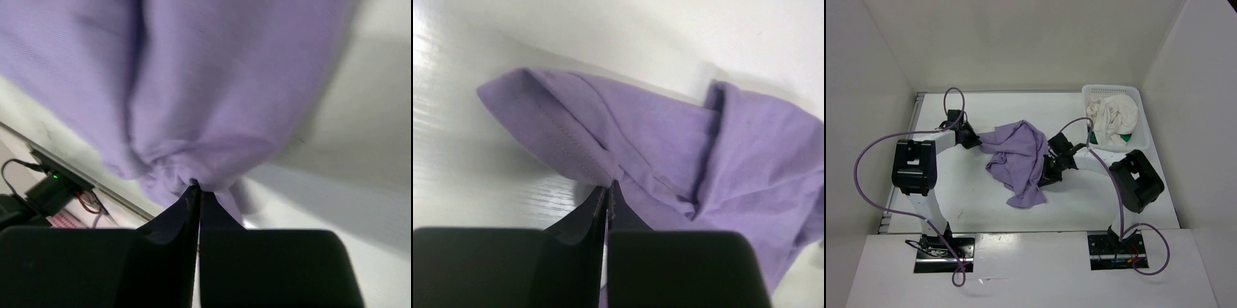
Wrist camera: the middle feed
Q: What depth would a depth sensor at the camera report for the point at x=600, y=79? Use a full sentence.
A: From where the picture was taken, the point at x=600, y=79 is about 134 mm away.
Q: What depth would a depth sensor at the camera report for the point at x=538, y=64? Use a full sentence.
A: From where the picture was taken, the point at x=538, y=64 is about 121 mm away.
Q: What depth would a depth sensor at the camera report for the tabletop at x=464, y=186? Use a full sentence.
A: From where the picture was taken, the tabletop at x=464, y=186 is about 126 mm away.
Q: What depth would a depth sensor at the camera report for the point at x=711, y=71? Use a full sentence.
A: From where the picture was taken, the point at x=711, y=71 is about 173 mm away.
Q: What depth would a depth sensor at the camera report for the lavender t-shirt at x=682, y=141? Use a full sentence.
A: From where the picture was taken, the lavender t-shirt at x=682, y=141 is about 173 mm away.
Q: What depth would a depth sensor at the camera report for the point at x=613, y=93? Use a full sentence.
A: From where the picture was taken, the point at x=613, y=93 is about 140 mm away.
